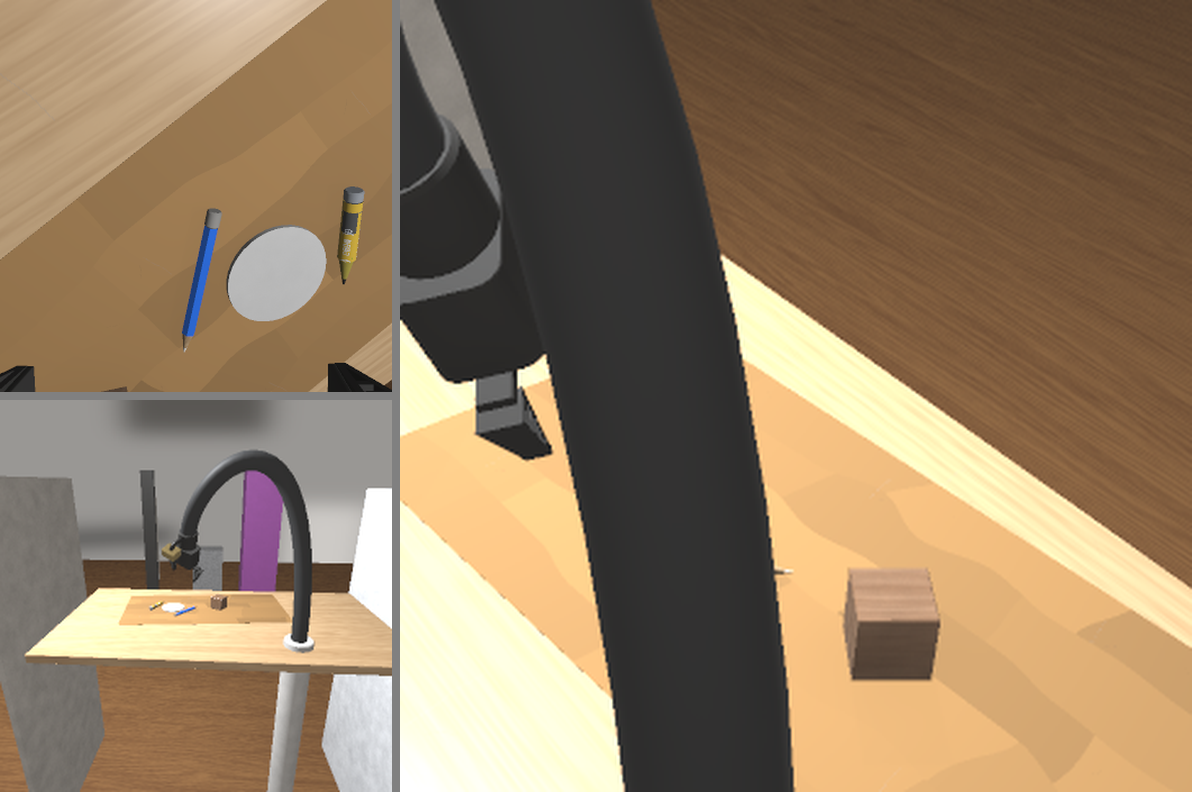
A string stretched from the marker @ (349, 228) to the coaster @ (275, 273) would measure 6.9 centimeters.
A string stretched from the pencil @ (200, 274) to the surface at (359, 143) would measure 15.7 centimeters.
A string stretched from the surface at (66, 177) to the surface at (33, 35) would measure 8.2 centimeters.
